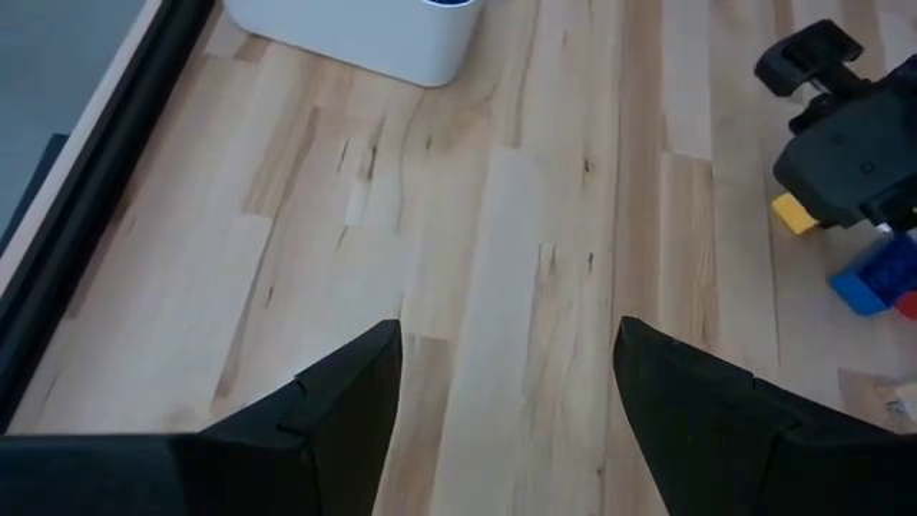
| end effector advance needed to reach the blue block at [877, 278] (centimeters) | 20 |
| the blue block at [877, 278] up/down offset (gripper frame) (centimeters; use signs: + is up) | -6 |
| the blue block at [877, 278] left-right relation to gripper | right |
